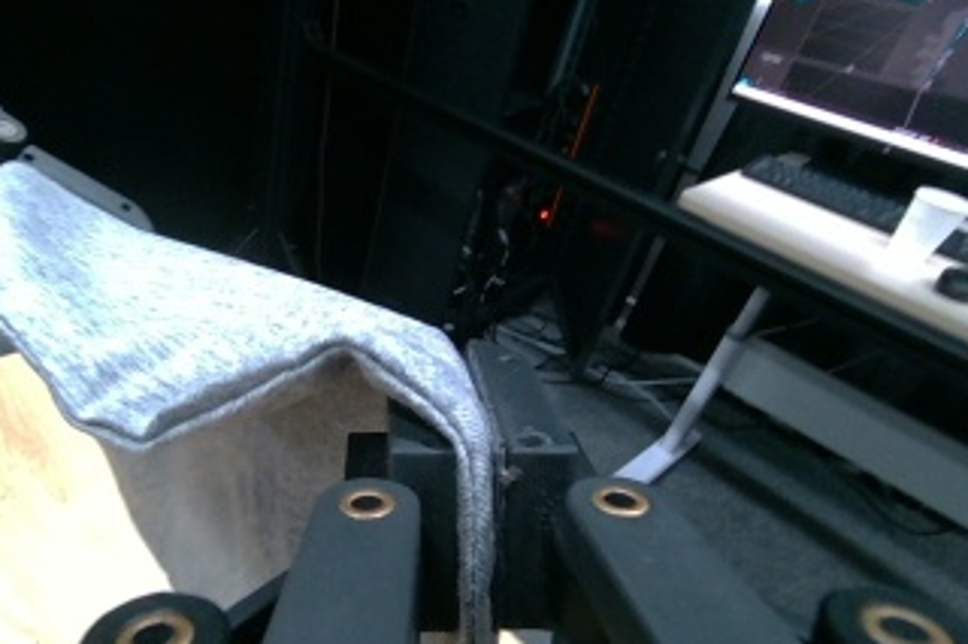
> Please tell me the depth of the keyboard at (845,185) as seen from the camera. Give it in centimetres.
around 117.1 cm
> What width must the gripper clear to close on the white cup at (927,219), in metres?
around 0.079 m
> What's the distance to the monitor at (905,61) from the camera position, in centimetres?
around 109.7 cm
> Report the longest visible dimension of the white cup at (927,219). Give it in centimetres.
around 12.0 cm
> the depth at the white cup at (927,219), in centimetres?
around 96.0 cm
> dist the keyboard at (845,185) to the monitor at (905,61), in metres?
around 0.210 m
